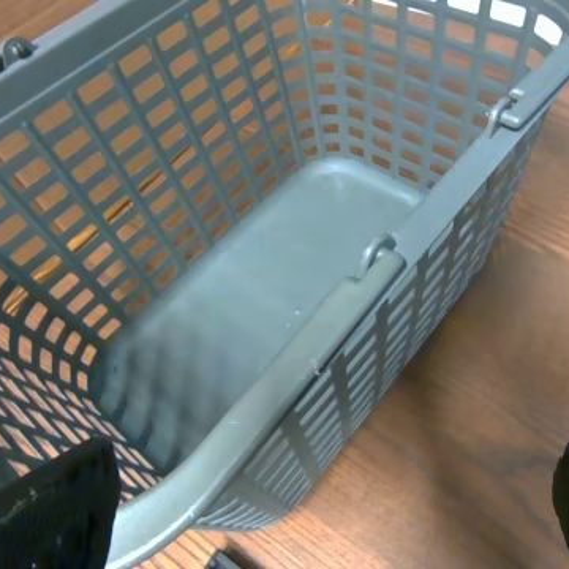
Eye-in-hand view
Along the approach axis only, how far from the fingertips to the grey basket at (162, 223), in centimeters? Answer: 35.6 centimeters
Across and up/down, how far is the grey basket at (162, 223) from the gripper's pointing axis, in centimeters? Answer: left: 14.9 centimeters, then down: 7.8 centimeters
